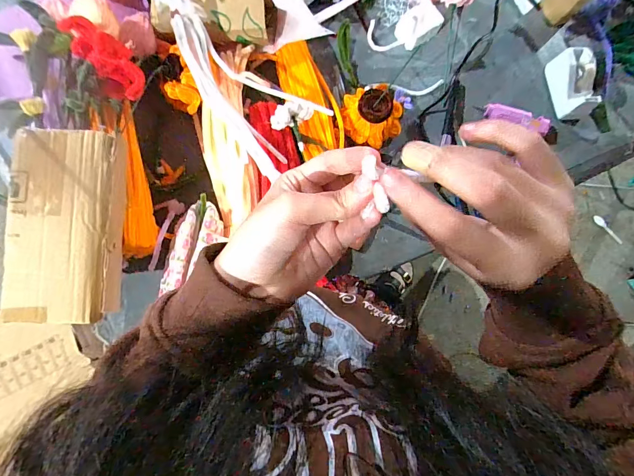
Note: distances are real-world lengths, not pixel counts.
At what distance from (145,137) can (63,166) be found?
5.43 inches

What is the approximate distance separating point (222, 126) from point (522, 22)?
1.728 ft

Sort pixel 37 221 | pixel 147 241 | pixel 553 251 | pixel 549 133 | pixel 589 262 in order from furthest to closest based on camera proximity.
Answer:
pixel 589 262
pixel 549 133
pixel 147 241
pixel 37 221
pixel 553 251

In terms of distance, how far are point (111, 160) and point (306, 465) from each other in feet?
1.301

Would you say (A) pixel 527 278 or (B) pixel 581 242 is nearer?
(A) pixel 527 278

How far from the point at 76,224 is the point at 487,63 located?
25.46 inches

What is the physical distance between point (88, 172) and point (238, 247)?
12.19 inches

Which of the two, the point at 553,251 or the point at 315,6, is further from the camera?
the point at 315,6

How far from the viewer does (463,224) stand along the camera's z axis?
173 mm

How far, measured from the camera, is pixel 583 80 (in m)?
0.542

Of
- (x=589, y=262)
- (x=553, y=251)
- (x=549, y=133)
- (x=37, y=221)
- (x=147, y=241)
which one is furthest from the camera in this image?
(x=589, y=262)

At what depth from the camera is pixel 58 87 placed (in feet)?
1.542

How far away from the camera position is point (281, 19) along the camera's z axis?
1.712ft

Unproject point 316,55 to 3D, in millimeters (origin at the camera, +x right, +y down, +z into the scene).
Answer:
(0, -296, 578)

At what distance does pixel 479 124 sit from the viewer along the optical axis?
187 mm

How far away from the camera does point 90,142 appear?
418 mm

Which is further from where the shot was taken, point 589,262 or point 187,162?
point 589,262

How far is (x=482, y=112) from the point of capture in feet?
1.884

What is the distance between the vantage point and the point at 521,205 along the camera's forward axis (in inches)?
6.30

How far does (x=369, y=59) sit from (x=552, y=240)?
51.0cm

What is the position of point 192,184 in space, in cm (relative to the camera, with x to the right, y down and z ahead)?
(-18.3, -7.8, 52.4)

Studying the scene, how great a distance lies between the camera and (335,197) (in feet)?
0.678

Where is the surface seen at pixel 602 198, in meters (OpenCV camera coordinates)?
(1.103, -0.153, 1.374)
